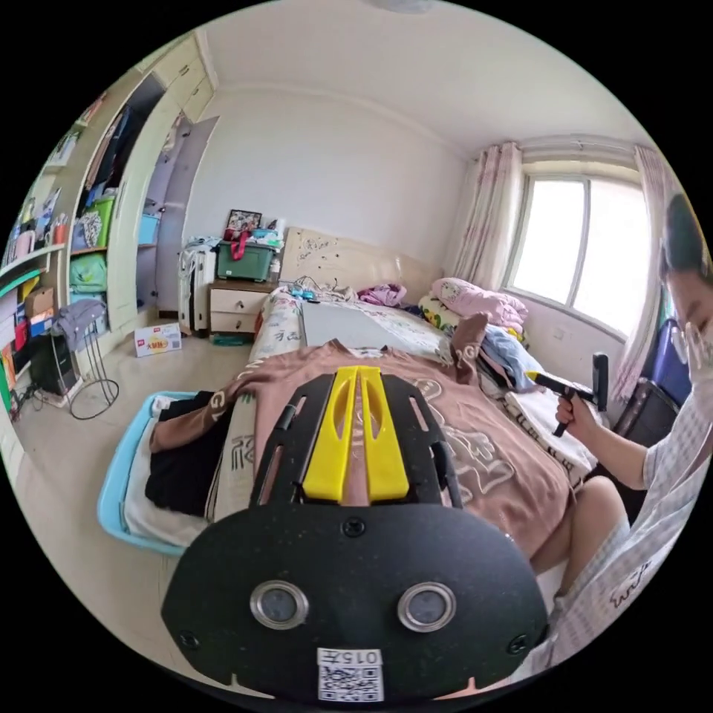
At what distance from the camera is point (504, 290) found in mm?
2011

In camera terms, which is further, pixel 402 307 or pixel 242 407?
pixel 402 307

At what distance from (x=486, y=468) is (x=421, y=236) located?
2.937 metres

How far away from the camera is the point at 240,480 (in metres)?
0.260

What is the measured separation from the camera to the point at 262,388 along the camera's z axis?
1.470ft

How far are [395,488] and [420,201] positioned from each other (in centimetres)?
319.5

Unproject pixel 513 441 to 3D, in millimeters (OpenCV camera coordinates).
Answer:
(418, 212, 446)

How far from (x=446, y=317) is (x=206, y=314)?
2.238 meters

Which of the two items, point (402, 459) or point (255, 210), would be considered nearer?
point (402, 459)

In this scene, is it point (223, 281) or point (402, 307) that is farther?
point (402, 307)

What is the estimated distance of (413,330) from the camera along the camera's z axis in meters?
1.507

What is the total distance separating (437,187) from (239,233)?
8.554 feet

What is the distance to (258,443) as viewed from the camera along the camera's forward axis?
303 millimetres

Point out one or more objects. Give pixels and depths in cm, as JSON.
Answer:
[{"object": "grey sheet", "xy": [349, 327], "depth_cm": 112.3}, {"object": "green box", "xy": [245, 260], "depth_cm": 165.8}, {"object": "nightstand", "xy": [234, 304], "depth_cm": 157.1}, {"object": "headboard", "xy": [356, 260], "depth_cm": 229.7}]

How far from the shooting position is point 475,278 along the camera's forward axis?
2148mm

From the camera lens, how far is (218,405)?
17.65 inches

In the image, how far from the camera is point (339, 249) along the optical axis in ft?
7.186

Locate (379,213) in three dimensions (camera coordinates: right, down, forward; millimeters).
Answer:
(262, -1844, 2181)
